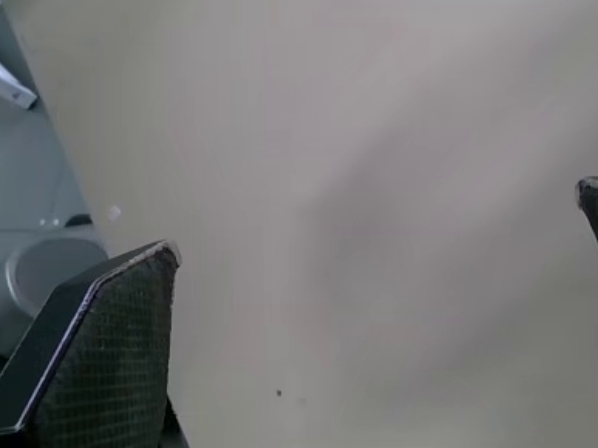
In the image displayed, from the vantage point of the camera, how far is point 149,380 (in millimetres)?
85

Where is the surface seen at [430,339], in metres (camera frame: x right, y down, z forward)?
(0.031, 0.027, 0.143)

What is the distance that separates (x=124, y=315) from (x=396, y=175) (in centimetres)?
9.6

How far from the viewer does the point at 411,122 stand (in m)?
0.164

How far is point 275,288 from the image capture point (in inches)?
6.53

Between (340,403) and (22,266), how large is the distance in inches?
11.66

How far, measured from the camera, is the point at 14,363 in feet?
0.223

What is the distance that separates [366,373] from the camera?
0.149 metres

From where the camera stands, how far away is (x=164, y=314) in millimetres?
96

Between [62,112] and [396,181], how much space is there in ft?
0.429

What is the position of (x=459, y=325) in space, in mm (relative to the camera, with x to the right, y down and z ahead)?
(37, 23, 140)

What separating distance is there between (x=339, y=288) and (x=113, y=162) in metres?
0.093

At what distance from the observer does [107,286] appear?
7.9 centimetres

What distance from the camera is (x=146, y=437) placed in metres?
0.080

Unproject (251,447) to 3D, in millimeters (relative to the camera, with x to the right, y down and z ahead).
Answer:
(-12, 57, 157)

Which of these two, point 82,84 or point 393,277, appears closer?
point 393,277

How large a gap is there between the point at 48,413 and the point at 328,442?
9.8 centimetres

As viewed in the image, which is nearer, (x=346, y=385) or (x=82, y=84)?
(x=346, y=385)

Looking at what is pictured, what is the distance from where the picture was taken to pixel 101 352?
0.242ft

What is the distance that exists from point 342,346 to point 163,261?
0.222 feet
